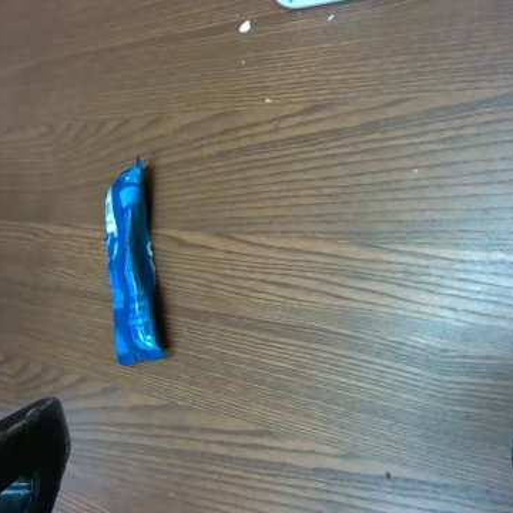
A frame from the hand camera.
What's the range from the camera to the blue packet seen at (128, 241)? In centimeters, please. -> Approx. 43.9 centimeters
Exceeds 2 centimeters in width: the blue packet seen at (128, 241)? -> Yes
